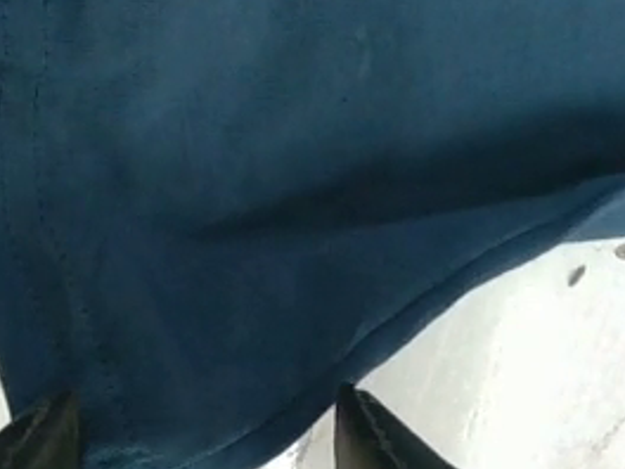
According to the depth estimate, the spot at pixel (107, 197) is 15.6 cm from the camera.
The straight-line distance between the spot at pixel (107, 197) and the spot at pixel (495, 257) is 7.5 cm.
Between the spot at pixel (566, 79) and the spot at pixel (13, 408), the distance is 11.7 cm.
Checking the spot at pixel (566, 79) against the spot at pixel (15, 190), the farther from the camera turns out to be the spot at pixel (566, 79).
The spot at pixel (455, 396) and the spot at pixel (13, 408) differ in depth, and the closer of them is the spot at pixel (13, 408).
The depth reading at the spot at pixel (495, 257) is 18.2 cm.
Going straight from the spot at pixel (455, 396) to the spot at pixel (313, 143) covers 8.1 cm.
